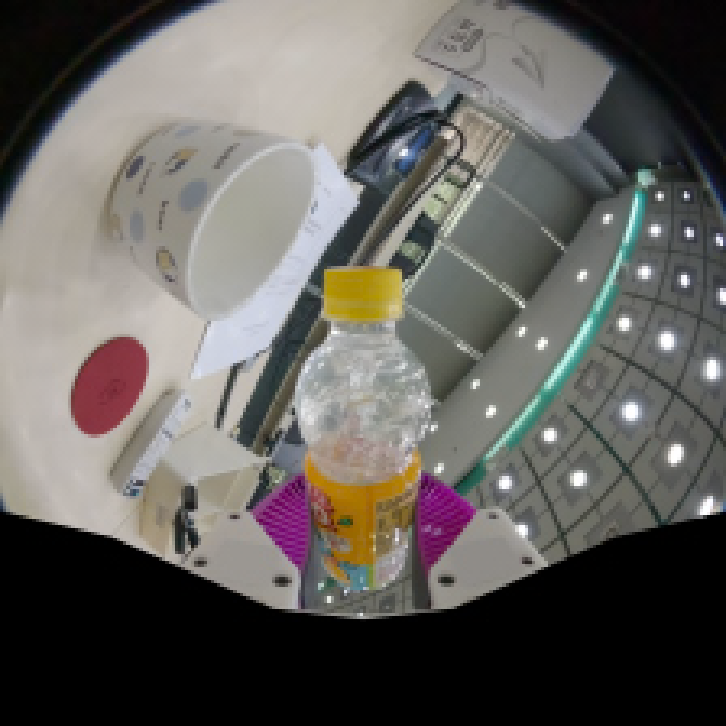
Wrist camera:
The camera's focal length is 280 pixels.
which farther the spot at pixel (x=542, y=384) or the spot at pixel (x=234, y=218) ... the spot at pixel (x=542, y=384)
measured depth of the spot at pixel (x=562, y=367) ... 294 cm
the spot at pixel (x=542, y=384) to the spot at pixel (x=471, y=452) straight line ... 138 cm
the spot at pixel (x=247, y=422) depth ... 203 cm
